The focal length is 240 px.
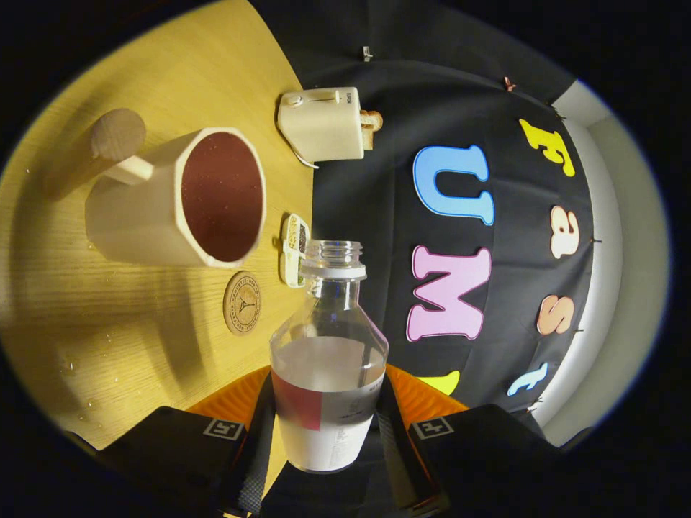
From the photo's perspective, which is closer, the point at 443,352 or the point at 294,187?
the point at 294,187

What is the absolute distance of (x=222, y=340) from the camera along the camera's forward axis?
218 millimetres

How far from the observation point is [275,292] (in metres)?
0.37

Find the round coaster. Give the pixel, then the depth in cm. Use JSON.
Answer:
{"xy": [241, 303], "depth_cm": 26.3}

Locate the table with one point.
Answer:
(101, 339)

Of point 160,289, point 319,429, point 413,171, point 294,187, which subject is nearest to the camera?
point 319,429

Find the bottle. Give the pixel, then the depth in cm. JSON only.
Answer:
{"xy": [328, 360], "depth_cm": 9.3}

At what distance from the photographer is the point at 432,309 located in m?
0.72

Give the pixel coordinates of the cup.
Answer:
[181, 201]

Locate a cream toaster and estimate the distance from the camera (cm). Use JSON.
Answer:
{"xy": [322, 124], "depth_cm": 35.8}

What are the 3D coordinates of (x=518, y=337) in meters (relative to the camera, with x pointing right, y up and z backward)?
(0.711, -0.352, -0.713)

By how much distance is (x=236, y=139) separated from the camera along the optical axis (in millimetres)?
87

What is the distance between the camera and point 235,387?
0.10 metres

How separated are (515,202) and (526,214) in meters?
0.07

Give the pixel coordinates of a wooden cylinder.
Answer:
(98, 150)

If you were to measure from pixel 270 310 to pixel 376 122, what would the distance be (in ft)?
1.62

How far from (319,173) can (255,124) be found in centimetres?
44.7

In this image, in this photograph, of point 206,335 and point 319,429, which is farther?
point 206,335

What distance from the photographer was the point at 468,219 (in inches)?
28.01

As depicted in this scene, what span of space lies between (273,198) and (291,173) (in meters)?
0.14

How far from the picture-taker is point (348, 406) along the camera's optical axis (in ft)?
0.30

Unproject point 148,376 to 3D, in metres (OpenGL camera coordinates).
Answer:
(-0.145, -0.099, -0.105)

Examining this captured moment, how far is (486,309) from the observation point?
715mm
